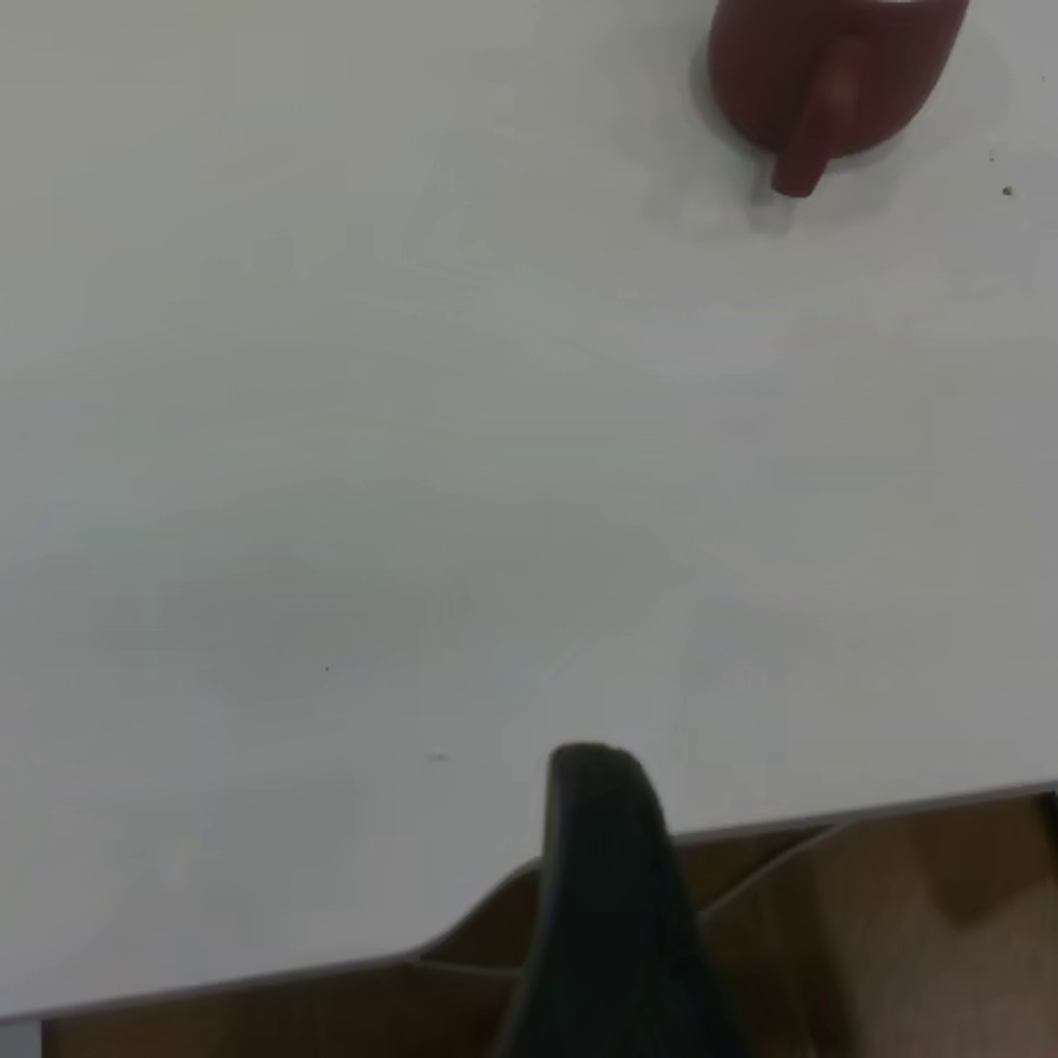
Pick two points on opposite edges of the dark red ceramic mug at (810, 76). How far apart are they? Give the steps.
Physical size ≈ 8.7 cm
Edge pixels: (710, 76), (937, 76)
Size in the image = 937 − 710 = 227 px
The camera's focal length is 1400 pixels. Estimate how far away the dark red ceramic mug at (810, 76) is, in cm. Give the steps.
Distance from the camera = focal length × physical size / size in the image = 1400 × 8.7 / 227 = 53.7 cm
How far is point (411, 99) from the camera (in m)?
0.588
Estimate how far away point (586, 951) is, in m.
0.092
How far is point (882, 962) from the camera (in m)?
1.293
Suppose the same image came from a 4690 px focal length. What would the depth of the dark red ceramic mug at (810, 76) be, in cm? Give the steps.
Distance from the camera = focal length × physical size / size in the image = 4690 × 8.7 / 227 = 179.7 cm
